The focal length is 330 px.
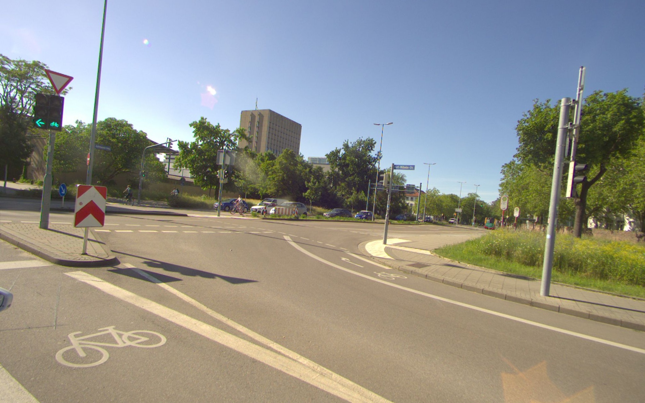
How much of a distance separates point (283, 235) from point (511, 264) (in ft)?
28.8

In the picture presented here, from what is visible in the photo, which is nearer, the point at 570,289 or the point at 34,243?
the point at 34,243

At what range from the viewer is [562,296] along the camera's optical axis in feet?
26.7

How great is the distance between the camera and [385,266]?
10250mm

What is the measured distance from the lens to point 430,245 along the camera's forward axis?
53.6ft

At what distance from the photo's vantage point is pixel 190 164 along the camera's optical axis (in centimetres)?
4847

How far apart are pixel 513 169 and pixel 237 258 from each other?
64.1 m

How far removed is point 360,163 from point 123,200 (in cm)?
5523

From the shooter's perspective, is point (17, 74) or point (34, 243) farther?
point (17, 74)

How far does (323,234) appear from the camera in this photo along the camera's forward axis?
16.4 metres

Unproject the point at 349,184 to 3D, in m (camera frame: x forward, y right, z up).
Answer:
(79.69, 6.17, 5.94)

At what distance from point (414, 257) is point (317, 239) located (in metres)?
4.19

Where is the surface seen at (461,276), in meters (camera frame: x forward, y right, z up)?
(9.52, 3.95, -1.81)

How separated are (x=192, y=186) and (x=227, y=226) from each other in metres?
46.4

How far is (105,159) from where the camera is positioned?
1309 inches

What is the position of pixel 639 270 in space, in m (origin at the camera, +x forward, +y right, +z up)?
(9.97, 9.50, -1.73)

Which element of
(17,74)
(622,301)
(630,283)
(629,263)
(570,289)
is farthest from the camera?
(17,74)

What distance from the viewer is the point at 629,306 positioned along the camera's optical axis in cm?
782

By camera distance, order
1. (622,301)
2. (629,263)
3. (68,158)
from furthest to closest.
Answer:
(68,158) → (629,263) → (622,301)

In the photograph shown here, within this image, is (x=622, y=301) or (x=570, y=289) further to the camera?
(x=570, y=289)

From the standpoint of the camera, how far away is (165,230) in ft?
38.2

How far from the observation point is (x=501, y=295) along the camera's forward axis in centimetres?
784

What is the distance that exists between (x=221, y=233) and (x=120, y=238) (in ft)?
12.5
